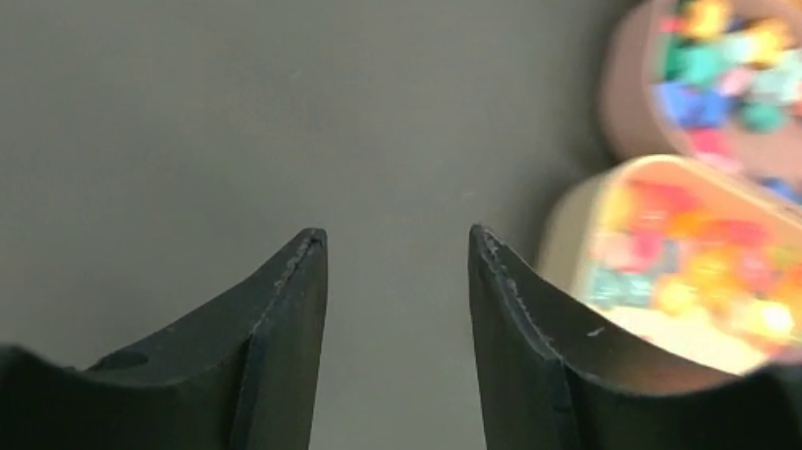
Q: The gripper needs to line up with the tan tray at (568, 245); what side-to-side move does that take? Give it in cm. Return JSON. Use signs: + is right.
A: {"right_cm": 6.7}
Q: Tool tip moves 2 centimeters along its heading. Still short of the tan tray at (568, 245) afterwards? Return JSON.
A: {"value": true}
